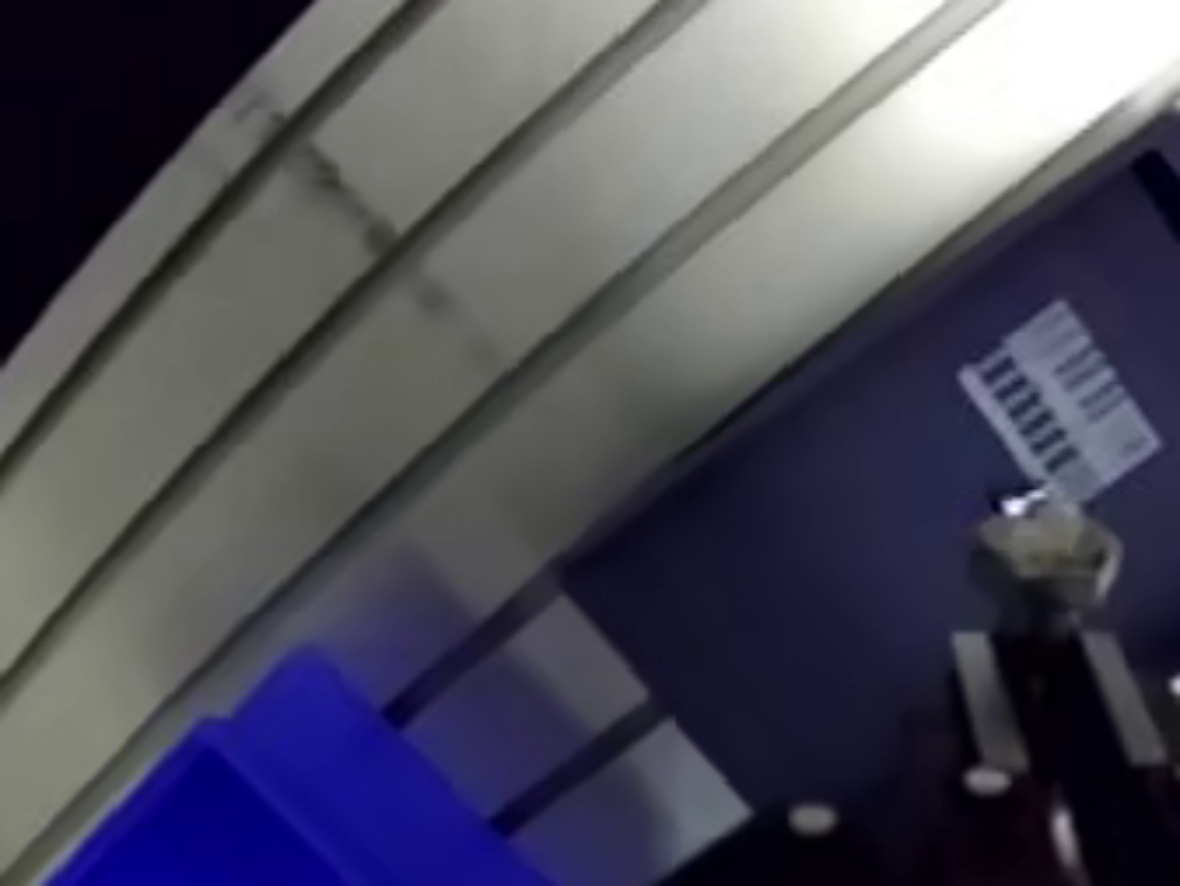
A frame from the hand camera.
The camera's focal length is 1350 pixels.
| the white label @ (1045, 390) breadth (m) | 0.04 |
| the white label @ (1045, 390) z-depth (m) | 0.36 |
